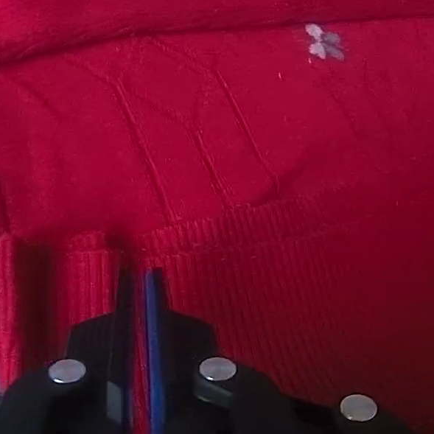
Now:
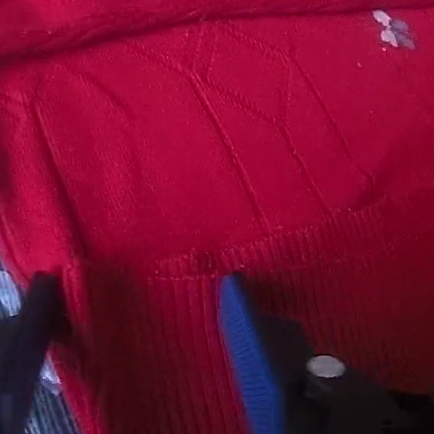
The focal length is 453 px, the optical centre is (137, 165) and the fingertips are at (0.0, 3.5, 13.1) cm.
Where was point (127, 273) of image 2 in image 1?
[44, 247]
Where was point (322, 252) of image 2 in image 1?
[218, 242]
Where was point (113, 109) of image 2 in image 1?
[46, 113]
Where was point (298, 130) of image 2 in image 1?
[211, 134]
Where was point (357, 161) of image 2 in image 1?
[265, 163]
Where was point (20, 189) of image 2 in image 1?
out of view
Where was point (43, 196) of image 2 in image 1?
out of view
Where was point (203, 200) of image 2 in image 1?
[117, 190]
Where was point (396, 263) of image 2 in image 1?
[293, 253]
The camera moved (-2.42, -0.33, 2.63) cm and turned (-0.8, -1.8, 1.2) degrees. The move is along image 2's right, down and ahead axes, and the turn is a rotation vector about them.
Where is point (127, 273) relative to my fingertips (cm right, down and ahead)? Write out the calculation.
Match in image 1: (44, 247)
Lens distortion: small
Without the rotation = (44, 247) rotated by (0.8, 1.8, -1.2) degrees = (61, 242)
Shift in x = 61 - 127 = -66 px
Pixels from centre = 61 - 137 = -76 px
Depth = (focal length · move right - pixels from centre · move ahead) / shift = (453 · (-2.42) - (-76) · 2.63) / (-66) = (-1096.26 - (-199.88)) / (-66) = -896.38 / (-66) = 13.6 cm
Right of the camera = (x - centre x) · depth / focal length = (127 - 137) · 13.6 / 453 = -0.3 cm
Down from the camera = (y - centre y) · depth / focal length = (273 - 165) · 13.6 / 453 = 3.2 cm
From the fingertips = (right, down, depth) - fingertips = (-0.3, 3.2, 13.6) - (0.0, 3.5, 13.1) = (-0.3, -0.3, 0.5) cm
Would the fingertips close on that exact spot? maybe
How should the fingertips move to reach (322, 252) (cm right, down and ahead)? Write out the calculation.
Match in image 1: (218, 242)
Lens distortion: too large to triangulate
Depth by eye ≈ 13.7 cm
Right of the camera ≈ 6.0 cm
Down from the camera ≈ 2.8 cm
From the fingertips = (right, down, depth) - fingertips = (6.0, 2.8, 13.7) - (0.0, 3.5, 13.1) = (6.0, -0.7, 0.6) cm
Would the fingertips close on that exact spot? no
